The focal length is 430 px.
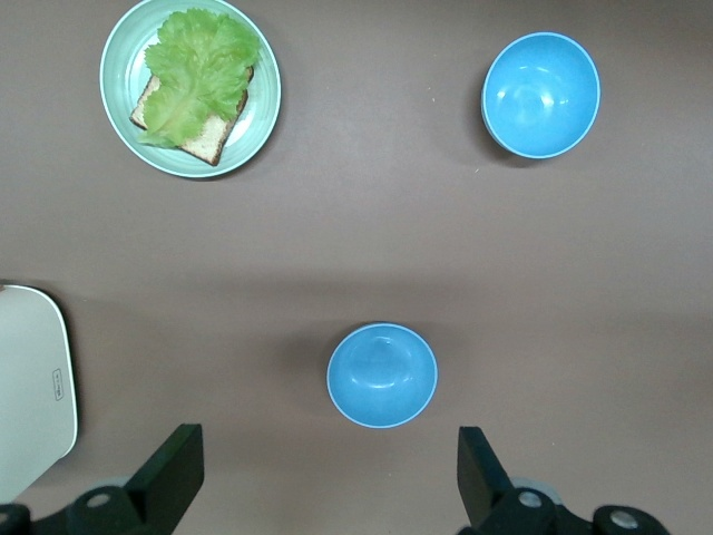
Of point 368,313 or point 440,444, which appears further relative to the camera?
point 440,444

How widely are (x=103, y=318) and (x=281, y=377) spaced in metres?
0.238

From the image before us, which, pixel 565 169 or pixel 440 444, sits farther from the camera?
pixel 440 444

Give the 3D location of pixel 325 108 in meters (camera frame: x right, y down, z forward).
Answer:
(-0.041, -0.196, 0.515)

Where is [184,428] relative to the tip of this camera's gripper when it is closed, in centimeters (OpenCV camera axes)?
(-4.8, -1.0, -2.1)

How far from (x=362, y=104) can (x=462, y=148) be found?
13.4 centimetres

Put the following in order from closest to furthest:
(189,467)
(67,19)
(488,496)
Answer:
(488,496), (189,467), (67,19)

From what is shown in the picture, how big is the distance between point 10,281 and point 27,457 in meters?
0.215

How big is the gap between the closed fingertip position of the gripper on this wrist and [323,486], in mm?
498

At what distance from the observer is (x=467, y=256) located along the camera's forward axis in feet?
1.818

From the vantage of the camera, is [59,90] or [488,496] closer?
[488,496]

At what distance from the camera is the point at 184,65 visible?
46.7 cm

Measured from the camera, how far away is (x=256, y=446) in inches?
23.03

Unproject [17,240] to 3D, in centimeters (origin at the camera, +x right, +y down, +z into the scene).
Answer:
(-41.9, -3.9, 52.3)

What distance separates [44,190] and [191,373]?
28.5cm

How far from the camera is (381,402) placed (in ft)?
1.828

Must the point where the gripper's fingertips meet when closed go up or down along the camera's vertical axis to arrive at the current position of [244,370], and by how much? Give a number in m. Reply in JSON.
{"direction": "down", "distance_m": 0.067}

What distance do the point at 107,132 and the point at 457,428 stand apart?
1.917 ft

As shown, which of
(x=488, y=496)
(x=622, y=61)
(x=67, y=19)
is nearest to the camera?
(x=488, y=496)

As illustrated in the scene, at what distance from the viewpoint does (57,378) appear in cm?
51.3

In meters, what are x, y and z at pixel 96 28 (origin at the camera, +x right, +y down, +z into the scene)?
(-0.301, -0.278, 0.488)

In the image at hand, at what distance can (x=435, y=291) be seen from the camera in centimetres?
56.0

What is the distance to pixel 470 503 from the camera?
131mm

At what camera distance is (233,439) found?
1.908 ft

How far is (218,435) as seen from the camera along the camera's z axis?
1.902 ft

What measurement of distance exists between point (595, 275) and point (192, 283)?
523mm

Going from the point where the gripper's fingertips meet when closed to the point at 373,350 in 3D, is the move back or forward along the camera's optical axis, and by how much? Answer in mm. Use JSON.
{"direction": "forward", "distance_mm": 398}
